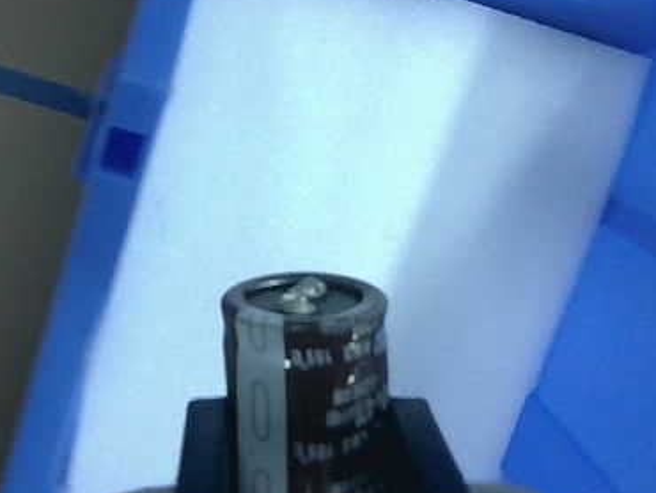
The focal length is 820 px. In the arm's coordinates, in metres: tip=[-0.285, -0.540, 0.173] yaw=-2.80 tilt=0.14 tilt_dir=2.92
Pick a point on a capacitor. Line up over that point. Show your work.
Capacitor: at (305, 343)
Where the gripper would land: (307, 446)
Offset right in the picture ≈ -0.003 m
Offset up in the picture ≈ 0.028 m
Picture right, in the arm's axes = (cos(yaw), sin(yaw)) = (cos(-2.80), sin(-2.80)) = (-0.942, -0.335)
Picture up, in the arm's axes = (-sin(yaw), cos(yaw)) = (0.335, -0.942)
Move = offset right × picture right + offset up × picture up = -0.003 × (-0.942, -0.335) + 0.028 × (0.335, -0.942) = (0.012, -0.025) m
Goal = tip + move = (-0.285, -0.540) + (0.012, -0.025) = (-0.273, -0.565) m
Length of the move = √(0.012² + (-0.025)²) = 0.028 m
Already lined up (within 0.02 m)? 0.028 ≥ 0.02, so no
